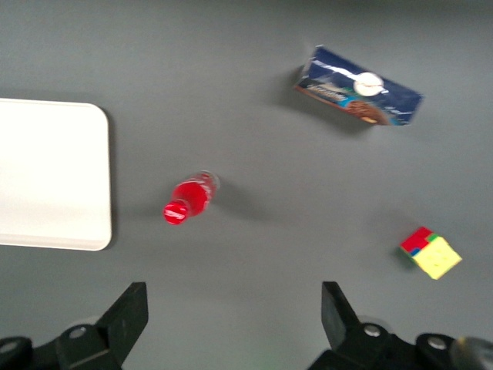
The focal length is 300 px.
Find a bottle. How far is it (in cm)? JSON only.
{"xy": [192, 196], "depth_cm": 40.0}
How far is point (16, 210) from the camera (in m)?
0.55
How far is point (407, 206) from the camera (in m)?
0.54
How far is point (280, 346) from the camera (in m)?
0.59
